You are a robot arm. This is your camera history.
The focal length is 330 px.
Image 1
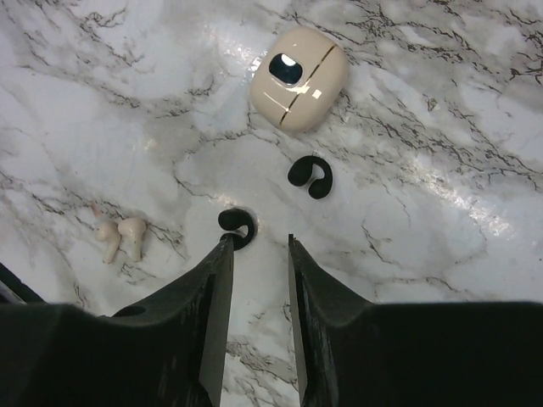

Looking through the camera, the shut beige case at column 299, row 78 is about 174 mm away.
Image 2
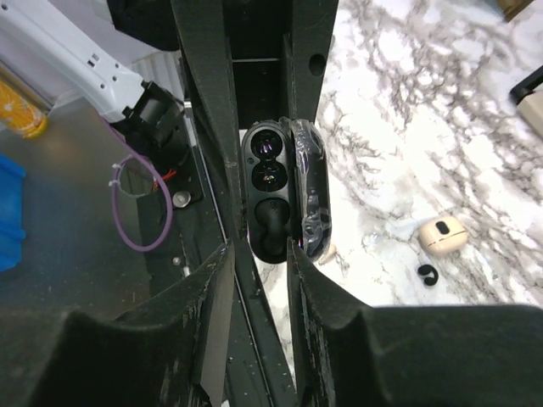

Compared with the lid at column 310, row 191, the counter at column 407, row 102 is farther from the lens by 394 mm.
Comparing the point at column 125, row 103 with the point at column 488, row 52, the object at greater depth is the point at column 488, row 52.
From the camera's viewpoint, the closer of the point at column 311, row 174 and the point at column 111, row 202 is the point at column 311, row 174.
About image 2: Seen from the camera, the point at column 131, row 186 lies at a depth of 568 mm.
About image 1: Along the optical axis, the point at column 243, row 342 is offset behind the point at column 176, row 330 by 163 mm.
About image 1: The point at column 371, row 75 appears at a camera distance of 189 mm.
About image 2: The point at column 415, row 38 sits 588 mm from the camera.
